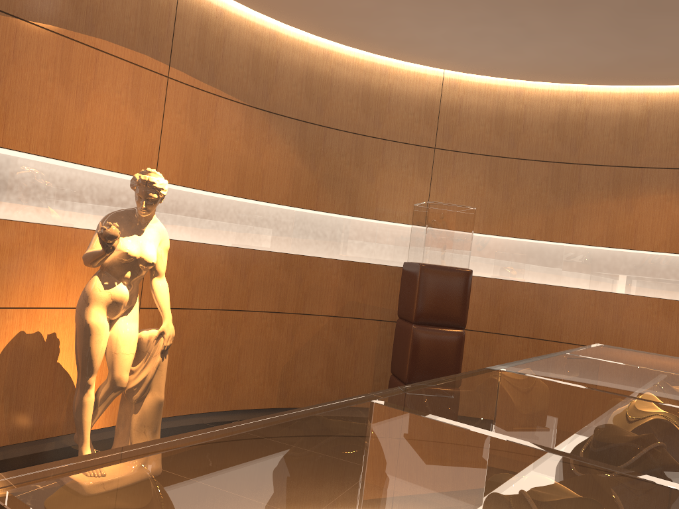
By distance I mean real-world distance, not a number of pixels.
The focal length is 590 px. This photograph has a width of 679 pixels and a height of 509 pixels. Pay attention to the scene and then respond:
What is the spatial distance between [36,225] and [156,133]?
3.50 ft

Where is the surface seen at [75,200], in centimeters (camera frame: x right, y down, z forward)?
(-168, -34, 373)

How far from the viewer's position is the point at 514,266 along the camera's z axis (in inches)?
218

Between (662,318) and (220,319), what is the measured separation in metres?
3.80

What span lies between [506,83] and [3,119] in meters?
4.23

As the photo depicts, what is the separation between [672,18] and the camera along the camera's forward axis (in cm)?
391

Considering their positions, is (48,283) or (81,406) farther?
(48,283)

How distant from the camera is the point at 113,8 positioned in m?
3.81

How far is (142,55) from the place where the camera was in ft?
13.2

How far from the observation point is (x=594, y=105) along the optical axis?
215 inches

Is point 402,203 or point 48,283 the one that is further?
point 402,203

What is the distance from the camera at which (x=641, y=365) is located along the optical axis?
1.93 meters

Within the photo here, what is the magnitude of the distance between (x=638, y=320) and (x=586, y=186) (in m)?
1.29

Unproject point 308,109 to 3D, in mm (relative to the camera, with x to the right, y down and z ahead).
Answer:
(-267, -1256, 5099)

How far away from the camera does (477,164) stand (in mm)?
5571

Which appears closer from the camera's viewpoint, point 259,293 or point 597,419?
point 597,419

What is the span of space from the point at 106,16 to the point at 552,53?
3.37m

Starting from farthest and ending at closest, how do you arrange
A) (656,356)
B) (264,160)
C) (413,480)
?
(264,160) → (656,356) → (413,480)

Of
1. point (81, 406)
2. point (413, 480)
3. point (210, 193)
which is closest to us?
point (413, 480)

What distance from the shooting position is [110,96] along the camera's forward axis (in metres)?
3.86

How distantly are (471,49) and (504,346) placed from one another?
2.70 meters

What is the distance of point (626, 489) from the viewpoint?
691mm

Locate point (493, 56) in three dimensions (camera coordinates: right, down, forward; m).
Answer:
(1.30, -1.67, 4.97)
